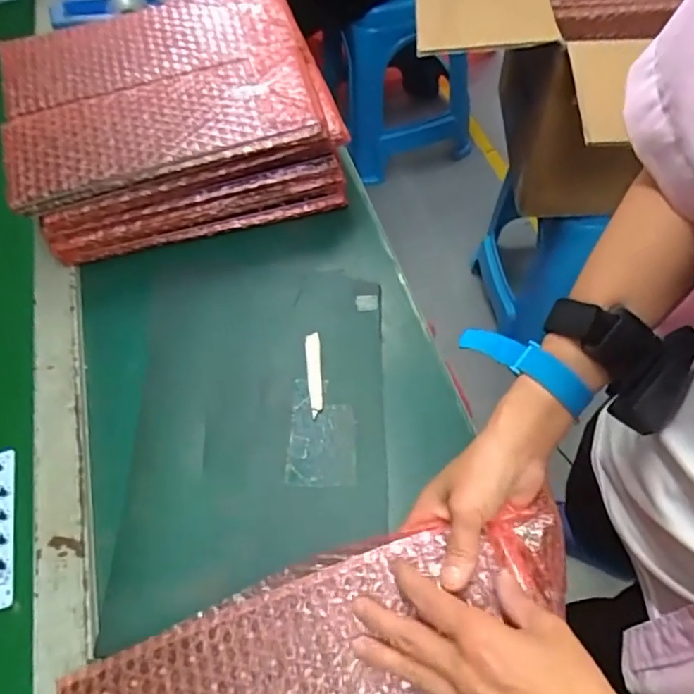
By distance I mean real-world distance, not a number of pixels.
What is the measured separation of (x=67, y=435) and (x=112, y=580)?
12.6cm

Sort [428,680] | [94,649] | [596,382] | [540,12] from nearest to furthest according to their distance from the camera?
[428,680] → [596,382] → [94,649] → [540,12]

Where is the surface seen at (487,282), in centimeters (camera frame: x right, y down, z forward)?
(34.0, -15.8, 134.3)

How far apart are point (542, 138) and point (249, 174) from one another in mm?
453

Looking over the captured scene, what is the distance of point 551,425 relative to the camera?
0.345m

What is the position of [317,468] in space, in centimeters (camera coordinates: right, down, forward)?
(-2.3, 9.4, 43.2)

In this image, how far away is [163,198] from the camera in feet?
1.723

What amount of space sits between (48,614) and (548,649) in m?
0.329

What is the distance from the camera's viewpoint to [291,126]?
499mm

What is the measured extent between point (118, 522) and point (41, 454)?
91 millimetres

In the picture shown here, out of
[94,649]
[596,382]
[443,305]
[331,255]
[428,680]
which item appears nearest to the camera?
[428,680]

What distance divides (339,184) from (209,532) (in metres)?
0.346

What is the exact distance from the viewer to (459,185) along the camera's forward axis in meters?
1.874

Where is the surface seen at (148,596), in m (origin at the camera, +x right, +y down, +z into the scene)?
(-0.142, 0.178, 0.402)

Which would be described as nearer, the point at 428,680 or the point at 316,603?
the point at 428,680

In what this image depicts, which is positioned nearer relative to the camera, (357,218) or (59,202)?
(59,202)

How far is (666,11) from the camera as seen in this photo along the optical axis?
0.843 metres

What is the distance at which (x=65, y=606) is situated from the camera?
392 mm

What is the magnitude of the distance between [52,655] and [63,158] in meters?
0.400

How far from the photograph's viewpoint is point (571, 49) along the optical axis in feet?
2.113

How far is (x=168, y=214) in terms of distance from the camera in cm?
54.1

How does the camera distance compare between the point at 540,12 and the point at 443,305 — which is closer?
the point at 540,12

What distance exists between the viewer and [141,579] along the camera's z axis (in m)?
0.408
